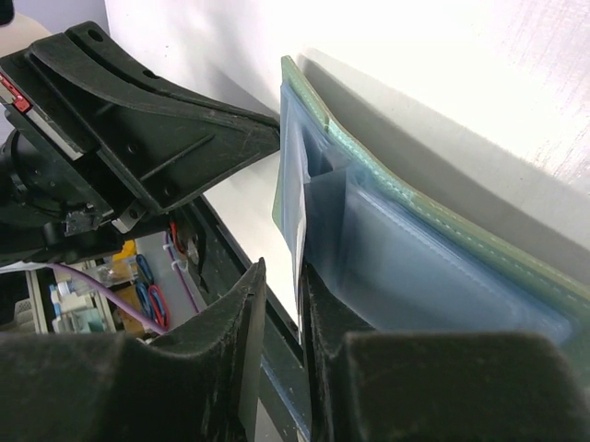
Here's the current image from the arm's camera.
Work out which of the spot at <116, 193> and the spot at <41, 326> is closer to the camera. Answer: The spot at <116, 193>
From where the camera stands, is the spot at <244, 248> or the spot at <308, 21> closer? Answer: The spot at <308, 21>
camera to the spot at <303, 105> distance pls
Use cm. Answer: ~14.7cm
